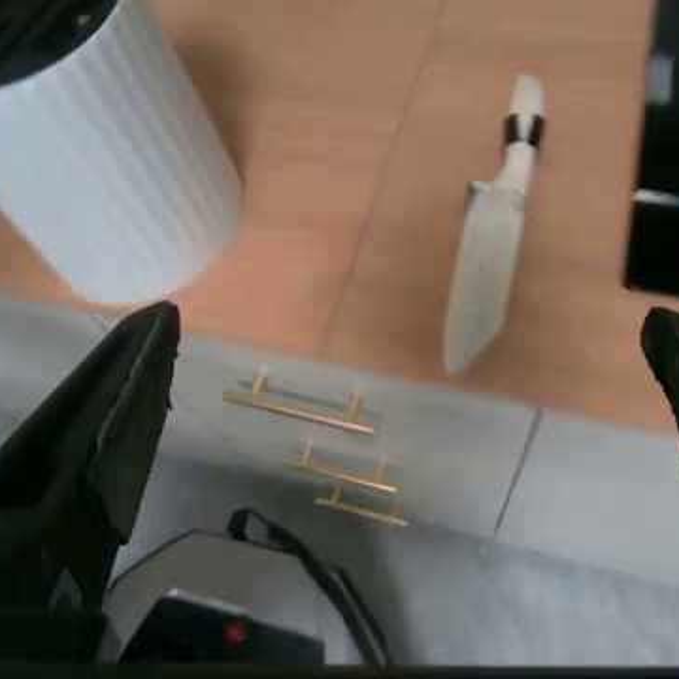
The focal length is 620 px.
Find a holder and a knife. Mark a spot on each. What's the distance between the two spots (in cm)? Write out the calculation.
Holder: at (80, 140), depth ~ 33.3 cm
Knife: at (489, 246), depth ~ 41.0 cm
Gap across the image ~ 24.2 cm
Depth gap = 41.0 - 33.3 = 7.7 cm
Distance = sqrt(gap across the image**2 + depth gap**2) = sqrt(24.2**2 + 7.7**2) = 25.4 cm
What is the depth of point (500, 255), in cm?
41.0
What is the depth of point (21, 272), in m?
0.458
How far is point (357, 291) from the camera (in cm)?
42.0
